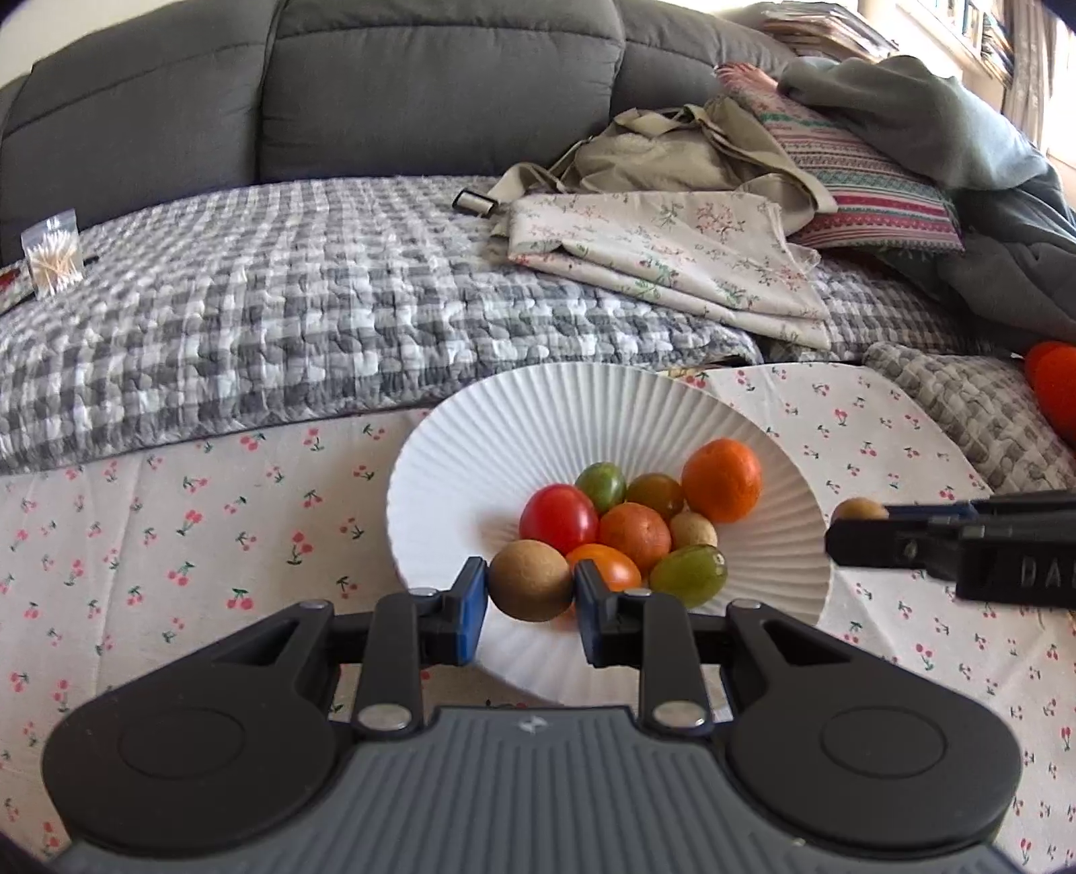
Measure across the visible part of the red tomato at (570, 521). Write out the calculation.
Real size ≈ 3.4 cm
Edges: (526, 505), (597, 531)
Apparent size = √((597 − 526)² + (531 − 505)²) = 76 px
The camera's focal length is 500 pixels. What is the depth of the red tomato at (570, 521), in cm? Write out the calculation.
Depth = focal length × real size / apparent size = 500 × 3.4 / 76 = 22.4 cm
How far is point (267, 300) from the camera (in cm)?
30.7
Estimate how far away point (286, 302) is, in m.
0.308
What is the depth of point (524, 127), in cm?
65.0
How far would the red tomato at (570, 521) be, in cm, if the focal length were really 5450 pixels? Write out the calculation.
Depth = focal length × real size / apparent size = 5450 × 3.4 / 76 = 243.8 cm
